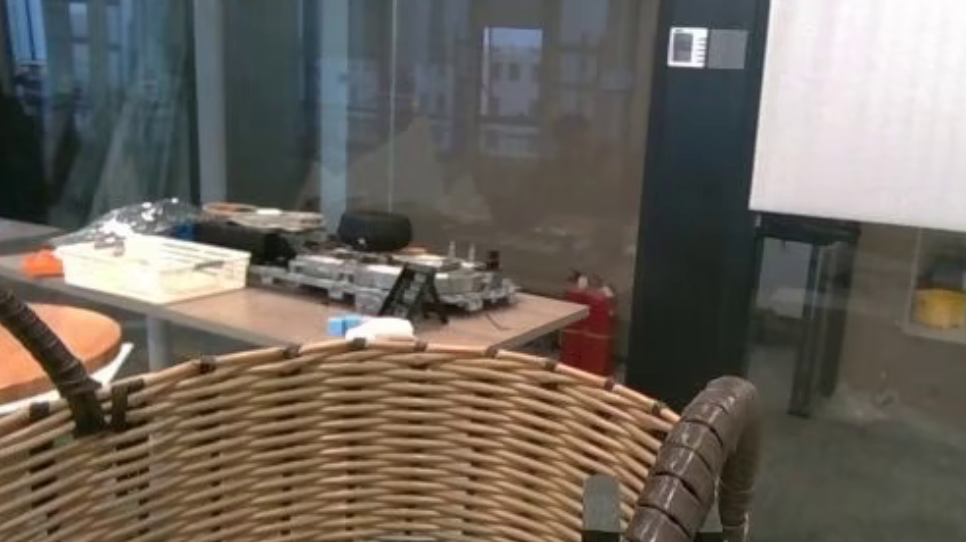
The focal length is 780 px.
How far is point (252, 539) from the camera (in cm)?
40.0
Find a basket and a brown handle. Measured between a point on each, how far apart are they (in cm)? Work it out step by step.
Basket: pixel (158, 270), depth ~ 168.0 cm
Brown handle: pixel (711, 446), depth ~ 16.2 cm
Offset in the image plane ~ 98.5 cm
Depth offset = 168.0 - 16.2 = 151.8 cm
Distance = sqrt(offset in the image plane**2 + depth offset**2) = sqrt(98.5**2 + 151.8**2) = 181.0 cm
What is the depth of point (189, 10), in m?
2.973
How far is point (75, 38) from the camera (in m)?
3.235
